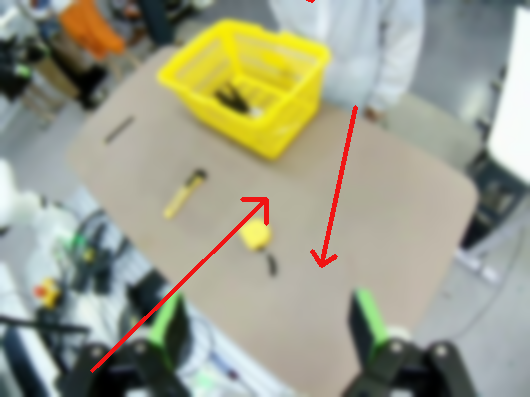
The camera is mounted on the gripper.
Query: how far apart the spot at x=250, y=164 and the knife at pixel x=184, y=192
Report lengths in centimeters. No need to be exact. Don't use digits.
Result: eighteen centimetres
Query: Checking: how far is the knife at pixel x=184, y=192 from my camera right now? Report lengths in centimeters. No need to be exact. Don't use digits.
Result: seventy-two centimetres
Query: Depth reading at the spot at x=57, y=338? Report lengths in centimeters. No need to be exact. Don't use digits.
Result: seventy-six centimetres
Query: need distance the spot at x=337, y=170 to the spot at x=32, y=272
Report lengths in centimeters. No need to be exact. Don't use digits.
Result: one hundred seventeen centimetres
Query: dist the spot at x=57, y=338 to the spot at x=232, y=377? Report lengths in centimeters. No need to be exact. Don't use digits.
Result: sixty-two centimetres
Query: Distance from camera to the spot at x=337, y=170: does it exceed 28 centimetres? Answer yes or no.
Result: yes
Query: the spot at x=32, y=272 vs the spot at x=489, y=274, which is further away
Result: the spot at x=489, y=274
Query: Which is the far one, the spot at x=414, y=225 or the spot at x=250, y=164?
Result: the spot at x=250, y=164
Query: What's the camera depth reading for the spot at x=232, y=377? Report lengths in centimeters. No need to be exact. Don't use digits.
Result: sixty-five centimetres
